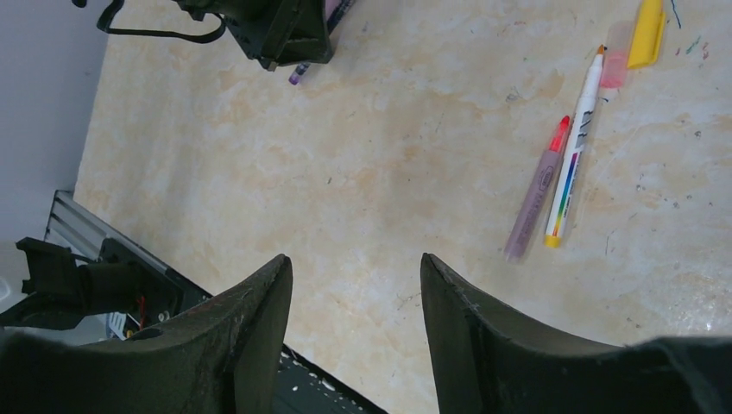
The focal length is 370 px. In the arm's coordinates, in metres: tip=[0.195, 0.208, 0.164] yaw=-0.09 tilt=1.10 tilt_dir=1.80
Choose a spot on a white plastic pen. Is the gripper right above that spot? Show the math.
White plastic pen: at (588, 98)
Where the gripper would land: (465, 263)
Gap right in the image ≈ 0.088 m
Gap up in the image ≈ 0.105 m
Image right, in the arm's axes = (cos(yaw), sin(yaw)) = (cos(-0.09), sin(-0.09)) = (0.996, -0.090)
Image up, in the arm's axes = (-sin(yaw), cos(yaw)) = (0.090, 0.996)
Move = gap right × image right + gap up × image up = 0.088 × (0.996, -0.090) + 0.105 × (0.090, 0.996) = (0.097, 0.097) m
Target = tip + move = (0.195, 0.208) + (0.097, 0.097) = (0.292, 0.305) m
Distance to move = √(0.097² + 0.097²) = 0.137 m
Lined up (within 0.02 m)? 0.137 ≥ 0.02, so no
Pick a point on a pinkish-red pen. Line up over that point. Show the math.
Pinkish-red pen: at (520, 237)
Where the gripper would land: (465, 263)
Gap right in the image ≈ 0.041 m
Gap up in the image ≈ 0.018 m
Image right, in the arm's axes = (cos(yaw), sin(yaw)) = (cos(-0.09), sin(-0.09)) = (0.996, -0.090)
Image up, in the arm's axes = (-sin(yaw), cos(yaw)) = (0.090, 0.996)
Move = gap right × image right + gap up × image up = 0.041 × (0.996, -0.090) + 0.018 × (0.090, 0.996) = (0.042, 0.014) m
Target = tip + move = (0.195, 0.208) + (0.042, 0.014) = (0.237, 0.222) m
Distance to move = √(0.042² + 0.014²) = 0.044 m
Already lined up (within 0.02 m)? 0.044 ≥ 0.02, so no
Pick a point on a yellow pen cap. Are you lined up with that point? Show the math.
Yellow pen cap: at (646, 55)
Where the gripper would land: (465, 263)
Gap right in the image ≈ 0.120 m
Gap up in the image ≈ 0.125 m
Image right, in the arm's axes = (cos(yaw), sin(yaw)) = (cos(-0.09), sin(-0.09)) = (0.996, -0.090)
Image up, in the arm's axes = (-sin(yaw), cos(yaw)) = (0.090, 0.996)
Move = gap right × image right + gap up × image up = 0.120 × (0.996, -0.090) + 0.125 × (0.090, 0.996) = (0.131, 0.114) m
Target = tip + move = (0.195, 0.208) + (0.131, 0.114) = (0.326, 0.322) m
Distance to move = √(0.131² + 0.114²) = 0.174 m
Lined up (within 0.02 m)? 0.174 ≥ 0.02, so no
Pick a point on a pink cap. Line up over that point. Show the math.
Pink cap: at (621, 29)
Where the gripper would land: (465, 263)
Gap right in the image ≈ 0.109 m
Gap up in the image ≈ 0.149 m
Image right, in the arm's axes = (cos(yaw), sin(yaw)) = (cos(-0.09), sin(-0.09)) = (0.996, -0.090)
Image up, in the arm's axes = (-sin(yaw), cos(yaw)) = (0.090, 0.996)
Move = gap right × image right + gap up × image up = 0.109 × (0.996, -0.090) + 0.149 × (0.090, 0.996) = (0.122, 0.139) m
Target = tip + move = (0.195, 0.208) + (0.122, 0.139) = (0.317, 0.347) m
Distance to move = √(0.122² + 0.139²) = 0.185 m
Already lined up (within 0.02 m)? 0.185 ≥ 0.02, so no
